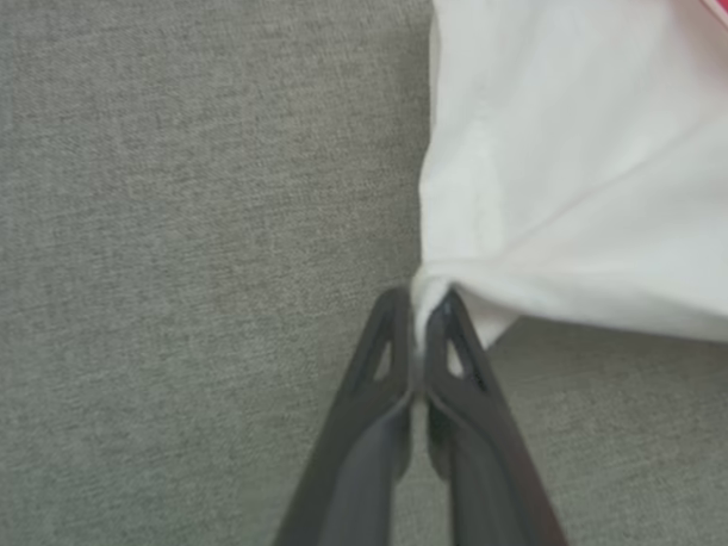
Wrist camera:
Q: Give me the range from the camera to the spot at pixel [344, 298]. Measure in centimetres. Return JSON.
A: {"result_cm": 14.5}
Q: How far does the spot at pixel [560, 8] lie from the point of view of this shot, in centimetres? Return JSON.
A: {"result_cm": 15.2}
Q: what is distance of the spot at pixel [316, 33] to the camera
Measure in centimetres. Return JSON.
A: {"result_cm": 16.2}
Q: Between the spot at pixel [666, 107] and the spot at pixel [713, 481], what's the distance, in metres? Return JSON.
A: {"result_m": 0.099}
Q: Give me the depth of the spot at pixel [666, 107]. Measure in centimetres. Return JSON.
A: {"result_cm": 15.1}
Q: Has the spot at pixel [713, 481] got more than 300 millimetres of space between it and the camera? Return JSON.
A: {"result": false}
